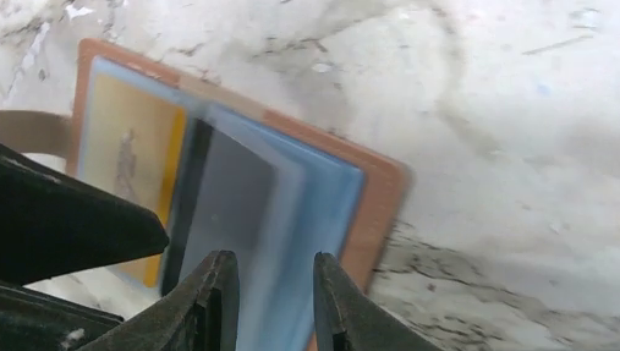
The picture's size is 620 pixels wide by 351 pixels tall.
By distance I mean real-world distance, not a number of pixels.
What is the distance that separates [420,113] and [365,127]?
2.0 centimetres

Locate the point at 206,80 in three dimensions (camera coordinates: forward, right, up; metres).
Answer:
(0.214, -0.042, 0.038)

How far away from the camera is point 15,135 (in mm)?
243

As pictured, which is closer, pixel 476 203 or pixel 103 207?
pixel 103 207

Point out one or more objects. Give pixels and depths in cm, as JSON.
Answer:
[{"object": "dark plastic card", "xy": [228, 201], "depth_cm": 21.4}, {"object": "tan-gold plastic card", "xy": [126, 160], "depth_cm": 23.7}]

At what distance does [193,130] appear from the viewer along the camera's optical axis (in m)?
0.21

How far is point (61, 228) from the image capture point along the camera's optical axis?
15.1 cm

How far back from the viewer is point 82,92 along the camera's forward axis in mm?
247

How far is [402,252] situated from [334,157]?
4.1 cm

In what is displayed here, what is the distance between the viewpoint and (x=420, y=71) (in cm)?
17.3

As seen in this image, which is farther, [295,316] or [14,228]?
[295,316]

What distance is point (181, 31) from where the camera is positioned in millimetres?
217

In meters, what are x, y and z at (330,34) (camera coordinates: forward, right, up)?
(0.186, 0.007, 0.048)

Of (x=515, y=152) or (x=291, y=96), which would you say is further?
(x=291, y=96)

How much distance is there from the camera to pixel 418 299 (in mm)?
184

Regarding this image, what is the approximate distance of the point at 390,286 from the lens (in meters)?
0.19

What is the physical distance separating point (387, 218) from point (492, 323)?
0.05 m
